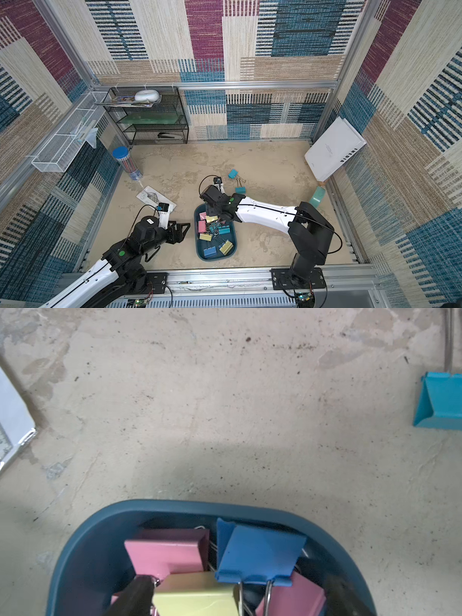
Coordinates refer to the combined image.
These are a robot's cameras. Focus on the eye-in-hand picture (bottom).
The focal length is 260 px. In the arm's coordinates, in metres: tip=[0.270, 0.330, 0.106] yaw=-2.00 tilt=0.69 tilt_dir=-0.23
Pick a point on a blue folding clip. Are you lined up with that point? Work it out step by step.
Blue folding clip: at (259, 554)
Where the gripper would land if it went straight down: (254, 563)
Offset right in the picture ~ 0.003 m
Offset up in the picture ~ 0.005 m
Picture right, in the arm's axes = (cos(yaw), sin(yaw)) = (cos(-2.00), sin(-2.00)) = (-0.416, -0.909)
Picture up, in the arm's axes = (-sin(yaw), cos(yaw)) = (0.909, -0.416)
Move = offset right * picture right + offset up * picture up = 0.003 * (-0.416, -0.909) + 0.005 * (0.909, -0.416) = (0.003, -0.005) m
Goal = tip + move = (0.270, 0.330) + (0.003, -0.005) = (0.273, 0.325) m
Distance to move = sqrt(0.003**2 + (-0.005)**2) = 0.006 m
Lined up (within 0.02 m)? 0.006 < 0.02, so yes
